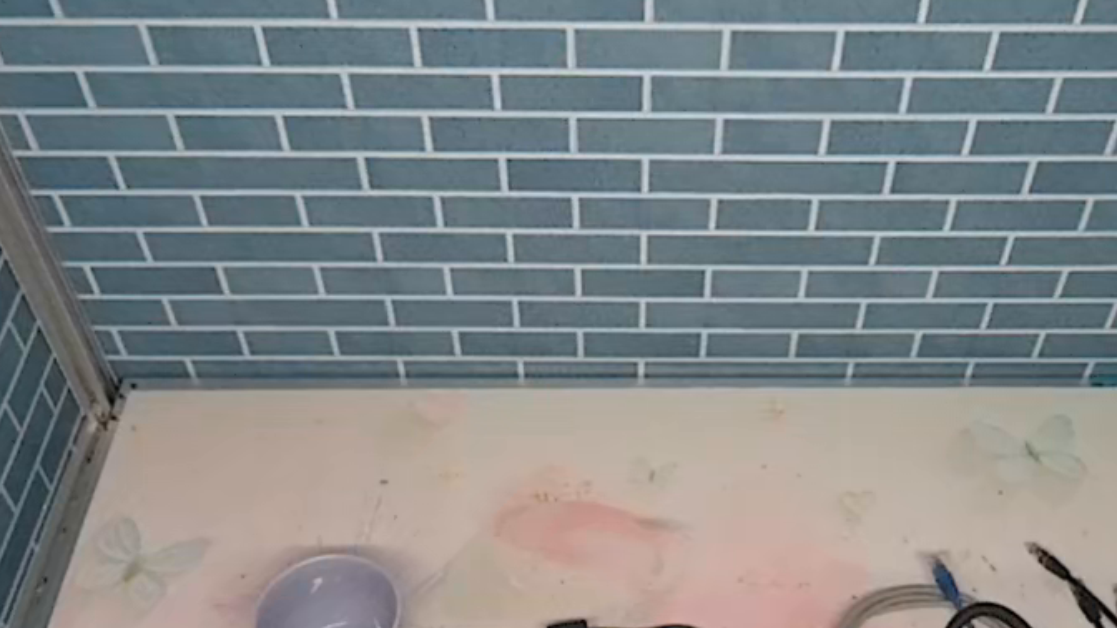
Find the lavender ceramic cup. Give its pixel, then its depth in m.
(328, 625), 1.034 m
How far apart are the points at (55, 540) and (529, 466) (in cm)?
46.4
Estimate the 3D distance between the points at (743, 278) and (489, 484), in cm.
31.3
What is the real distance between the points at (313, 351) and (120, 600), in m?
0.323
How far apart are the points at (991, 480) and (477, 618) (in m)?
0.511
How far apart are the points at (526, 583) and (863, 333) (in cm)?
43.2
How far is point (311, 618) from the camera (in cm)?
100.5
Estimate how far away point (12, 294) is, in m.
1.140
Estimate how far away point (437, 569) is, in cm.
109.7
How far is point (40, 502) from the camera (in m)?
1.188
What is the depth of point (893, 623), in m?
1.057
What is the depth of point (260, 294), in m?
1.198
